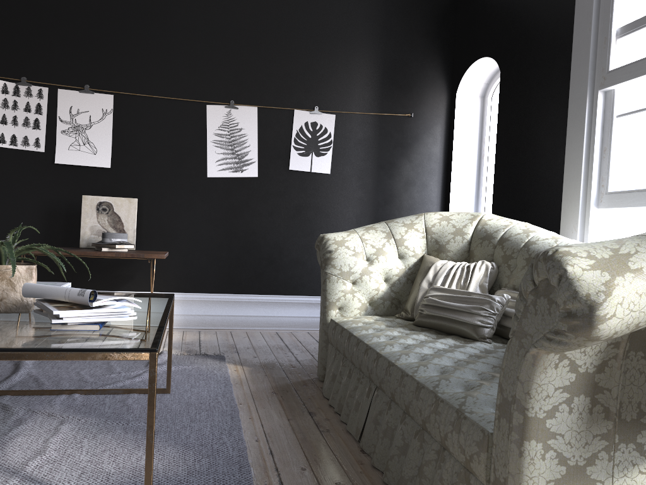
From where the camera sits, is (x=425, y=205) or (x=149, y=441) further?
(x=425, y=205)

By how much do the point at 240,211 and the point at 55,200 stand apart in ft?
5.26

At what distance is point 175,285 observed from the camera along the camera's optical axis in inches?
202

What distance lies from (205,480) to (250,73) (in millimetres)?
4022

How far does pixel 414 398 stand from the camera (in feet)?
6.71

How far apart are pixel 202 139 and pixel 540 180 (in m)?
2.93

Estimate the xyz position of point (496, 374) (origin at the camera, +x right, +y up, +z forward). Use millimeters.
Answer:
(649, -449, 2088)

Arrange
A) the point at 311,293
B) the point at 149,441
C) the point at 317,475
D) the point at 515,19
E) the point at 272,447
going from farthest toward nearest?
the point at 311,293 → the point at 515,19 → the point at 272,447 → the point at 317,475 → the point at 149,441

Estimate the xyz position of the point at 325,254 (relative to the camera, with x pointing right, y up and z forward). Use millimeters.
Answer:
(14, -3, 3619)

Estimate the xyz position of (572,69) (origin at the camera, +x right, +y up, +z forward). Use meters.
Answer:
(1.62, 1.19, 3.62)

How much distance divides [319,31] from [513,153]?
220 centimetres

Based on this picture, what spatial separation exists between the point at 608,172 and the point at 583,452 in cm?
247

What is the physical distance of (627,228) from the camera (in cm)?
367

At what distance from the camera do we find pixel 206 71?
16.8 ft

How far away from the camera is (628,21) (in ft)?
10.6

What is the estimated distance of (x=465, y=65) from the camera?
17.7ft

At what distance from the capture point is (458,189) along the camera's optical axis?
18.5 feet

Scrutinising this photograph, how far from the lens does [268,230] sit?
531 centimetres

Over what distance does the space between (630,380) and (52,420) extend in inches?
95.2

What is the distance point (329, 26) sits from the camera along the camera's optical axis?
535 cm

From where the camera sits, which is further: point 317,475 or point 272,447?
point 272,447

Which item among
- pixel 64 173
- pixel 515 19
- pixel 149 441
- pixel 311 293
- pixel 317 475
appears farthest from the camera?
pixel 311 293
